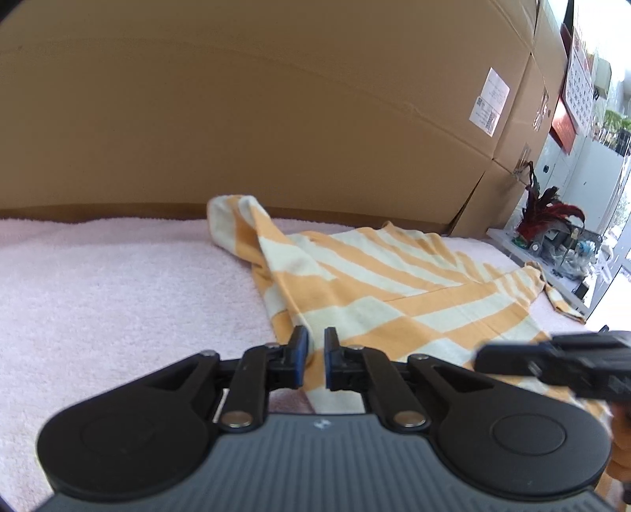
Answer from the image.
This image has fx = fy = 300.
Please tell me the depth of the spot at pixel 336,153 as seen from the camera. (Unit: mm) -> About 280 mm.
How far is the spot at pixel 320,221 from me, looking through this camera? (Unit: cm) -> About 33.6 cm.
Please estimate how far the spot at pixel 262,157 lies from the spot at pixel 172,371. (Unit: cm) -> About 21.2 cm.
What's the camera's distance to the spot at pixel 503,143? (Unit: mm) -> About 395 mm.
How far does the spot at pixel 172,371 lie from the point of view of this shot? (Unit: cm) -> About 7.9 cm.
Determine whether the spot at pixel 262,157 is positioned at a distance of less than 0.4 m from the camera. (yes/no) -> Yes.
